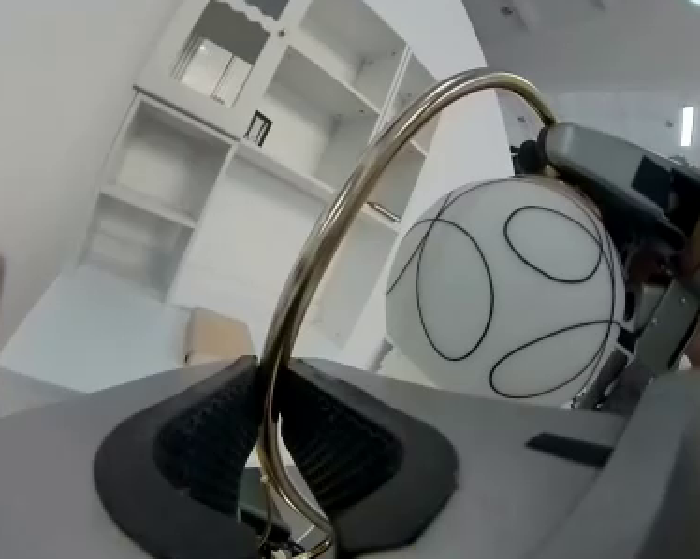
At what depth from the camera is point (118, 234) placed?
0.699 m

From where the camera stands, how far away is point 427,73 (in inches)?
38.05

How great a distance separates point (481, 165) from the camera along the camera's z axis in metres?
1.925

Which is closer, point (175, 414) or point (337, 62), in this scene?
point (175, 414)

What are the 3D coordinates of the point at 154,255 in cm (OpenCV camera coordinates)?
(-64.7, -6.0, 79.5)

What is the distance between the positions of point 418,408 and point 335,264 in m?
1.257

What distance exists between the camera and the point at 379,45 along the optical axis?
89.4cm

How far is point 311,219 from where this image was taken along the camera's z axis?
3.776 ft

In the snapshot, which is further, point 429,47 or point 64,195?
point 429,47

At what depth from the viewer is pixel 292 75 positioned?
77.5cm

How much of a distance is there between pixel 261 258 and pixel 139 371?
0.692 m

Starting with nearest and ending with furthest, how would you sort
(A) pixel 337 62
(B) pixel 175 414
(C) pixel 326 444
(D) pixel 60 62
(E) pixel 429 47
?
(B) pixel 175 414
(C) pixel 326 444
(D) pixel 60 62
(A) pixel 337 62
(E) pixel 429 47

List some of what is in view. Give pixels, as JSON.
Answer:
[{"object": "white globe shade", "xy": [508, 288]}]

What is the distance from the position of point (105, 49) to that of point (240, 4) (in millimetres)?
459

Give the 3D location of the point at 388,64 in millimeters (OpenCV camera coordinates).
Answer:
(194, -803, 912)

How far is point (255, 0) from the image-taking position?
48.7 cm

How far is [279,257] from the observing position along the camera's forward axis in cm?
112.1

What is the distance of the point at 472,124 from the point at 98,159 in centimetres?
209.2
